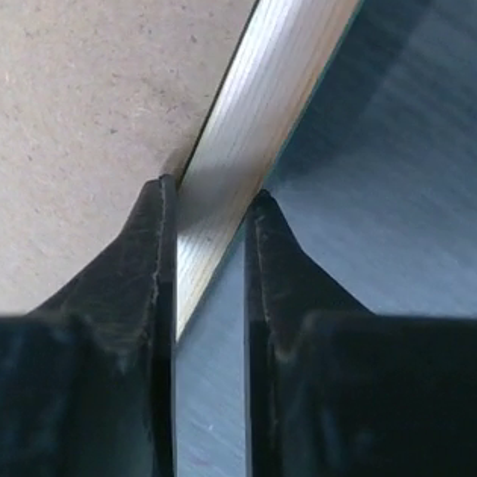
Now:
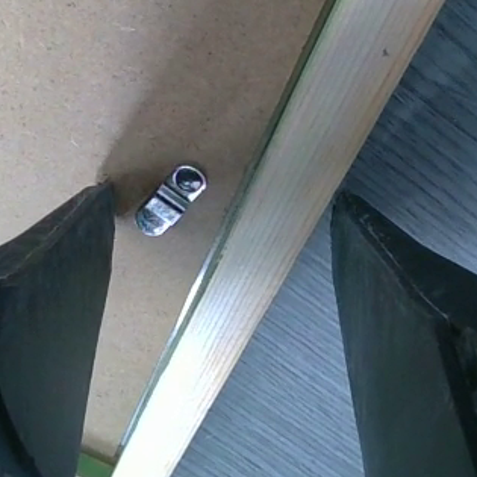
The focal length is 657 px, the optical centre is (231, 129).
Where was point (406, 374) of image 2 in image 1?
on the gripper
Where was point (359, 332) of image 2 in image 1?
on the gripper
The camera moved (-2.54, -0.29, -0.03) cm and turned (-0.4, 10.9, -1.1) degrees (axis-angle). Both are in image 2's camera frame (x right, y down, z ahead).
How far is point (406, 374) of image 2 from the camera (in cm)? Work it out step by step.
In image 1: it moves with the camera, so can't triangulate
Depth ≈ 8.5 cm
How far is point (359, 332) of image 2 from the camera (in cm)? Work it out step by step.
In image 1: it moves with the camera, so can't triangulate
Depth ≈ 11.4 cm
